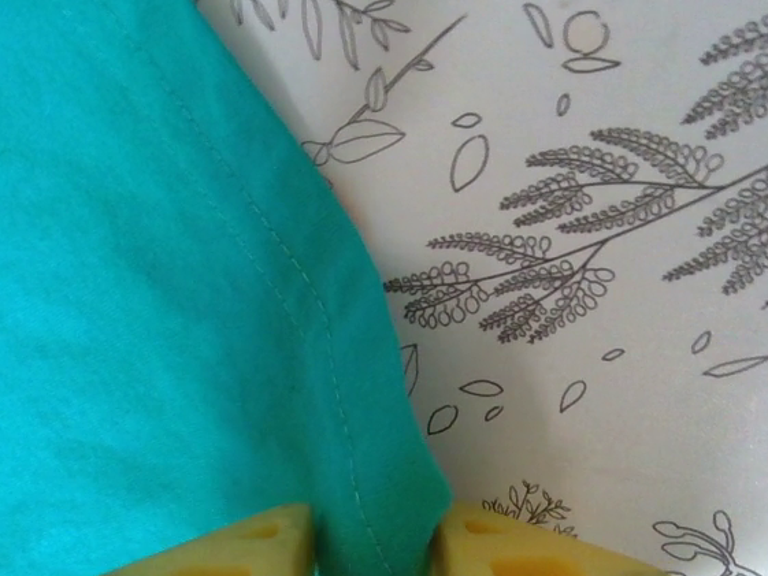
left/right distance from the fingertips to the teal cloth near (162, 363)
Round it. Looks like 4 centimetres left.
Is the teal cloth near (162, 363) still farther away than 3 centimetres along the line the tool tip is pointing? no
